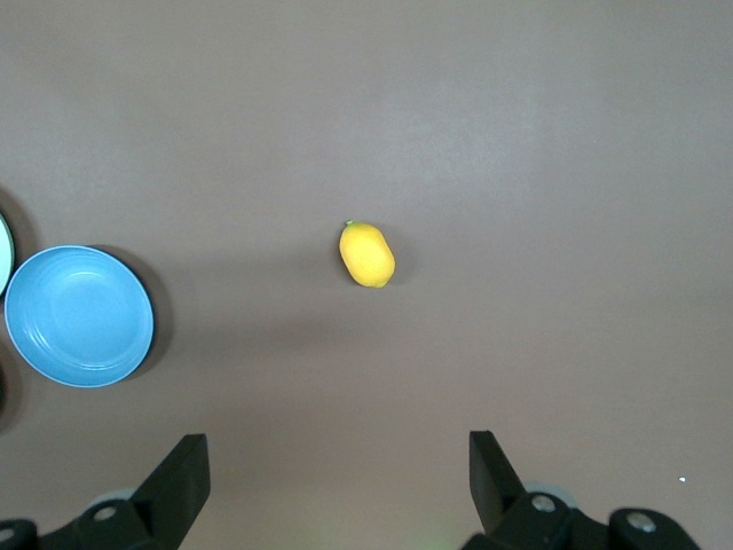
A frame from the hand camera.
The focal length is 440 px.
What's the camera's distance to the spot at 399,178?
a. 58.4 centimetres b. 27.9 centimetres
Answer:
a. 58.4 centimetres
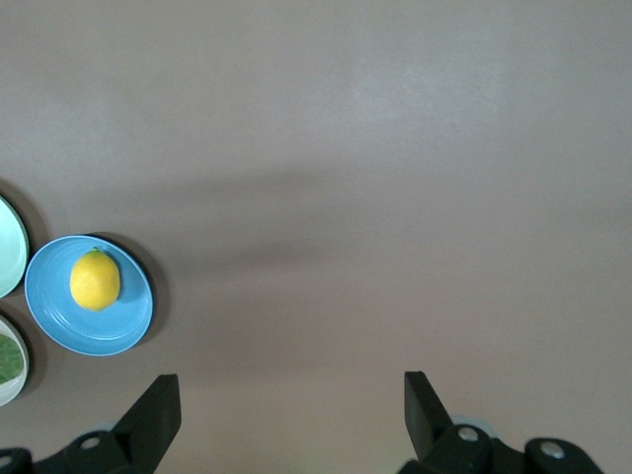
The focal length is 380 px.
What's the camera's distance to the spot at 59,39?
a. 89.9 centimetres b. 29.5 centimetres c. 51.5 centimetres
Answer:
c. 51.5 centimetres
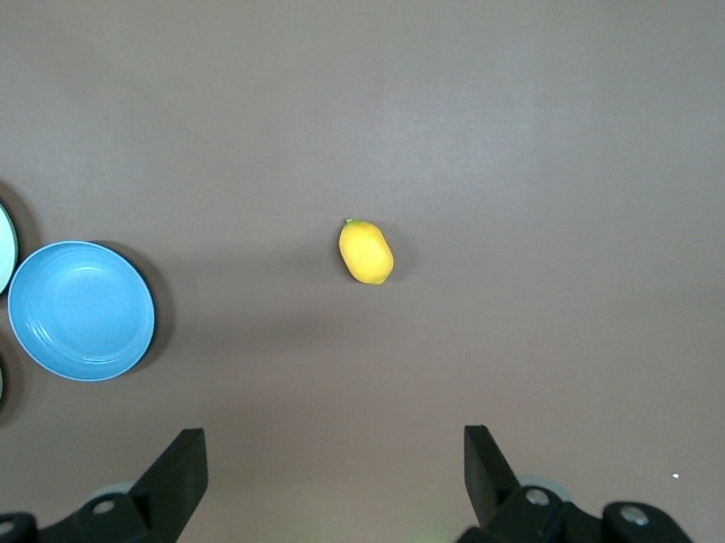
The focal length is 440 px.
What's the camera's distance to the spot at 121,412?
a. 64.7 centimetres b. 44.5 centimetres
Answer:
a. 64.7 centimetres
